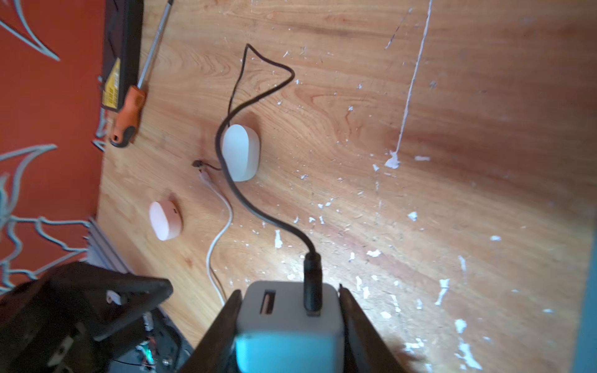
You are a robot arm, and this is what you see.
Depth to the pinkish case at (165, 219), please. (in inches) 12.1 in
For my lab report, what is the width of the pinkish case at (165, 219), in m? 0.048 m
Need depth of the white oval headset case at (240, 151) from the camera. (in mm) 230 mm
